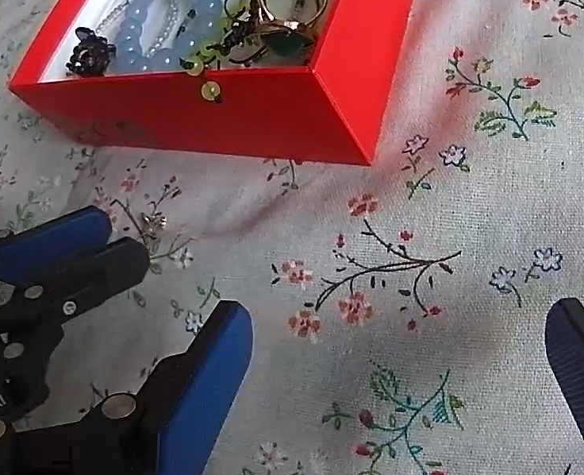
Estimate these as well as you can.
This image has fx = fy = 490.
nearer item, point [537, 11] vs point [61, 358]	Point [537, 11].
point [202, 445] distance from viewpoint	88 millimetres.
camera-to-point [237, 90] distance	146 millimetres.
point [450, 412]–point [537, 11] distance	156 millimetres.
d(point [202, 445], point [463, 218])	104 millimetres.
